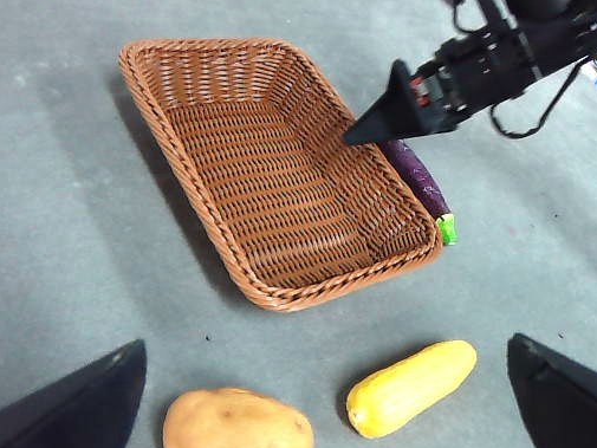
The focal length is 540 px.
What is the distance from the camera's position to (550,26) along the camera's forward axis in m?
0.379

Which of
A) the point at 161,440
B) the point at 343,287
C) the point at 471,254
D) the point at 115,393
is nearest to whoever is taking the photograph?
the point at 115,393

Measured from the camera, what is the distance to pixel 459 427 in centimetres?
41.7

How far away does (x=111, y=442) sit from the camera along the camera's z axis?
0.366 ft

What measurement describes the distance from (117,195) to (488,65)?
1.034 ft

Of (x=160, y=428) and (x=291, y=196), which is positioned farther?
(x=291, y=196)

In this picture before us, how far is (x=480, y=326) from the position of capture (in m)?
0.492

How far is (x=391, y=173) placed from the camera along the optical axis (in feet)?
1.643

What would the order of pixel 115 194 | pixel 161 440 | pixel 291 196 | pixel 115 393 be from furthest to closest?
pixel 291 196, pixel 115 194, pixel 161 440, pixel 115 393

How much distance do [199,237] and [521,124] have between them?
534 mm

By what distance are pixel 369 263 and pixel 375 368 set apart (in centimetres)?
10.5

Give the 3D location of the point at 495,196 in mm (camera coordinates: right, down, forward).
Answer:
(236, -33, 633)

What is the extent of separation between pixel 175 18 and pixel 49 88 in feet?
0.659

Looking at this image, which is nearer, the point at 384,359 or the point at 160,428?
the point at 160,428

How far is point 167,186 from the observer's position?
1.597ft

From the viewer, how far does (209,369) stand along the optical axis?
38.6 cm

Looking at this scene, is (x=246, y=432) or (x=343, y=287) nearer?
(x=246, y=432)

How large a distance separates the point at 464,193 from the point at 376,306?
222mm

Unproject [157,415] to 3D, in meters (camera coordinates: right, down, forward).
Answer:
(-0.092, 0.126, 0.354)

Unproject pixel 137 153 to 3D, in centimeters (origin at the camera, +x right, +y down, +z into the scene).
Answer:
(-14.6, -6.4, 50.2)

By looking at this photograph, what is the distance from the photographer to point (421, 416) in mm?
412

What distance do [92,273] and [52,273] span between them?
0.026 m

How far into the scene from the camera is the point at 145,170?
49.1 centimetres
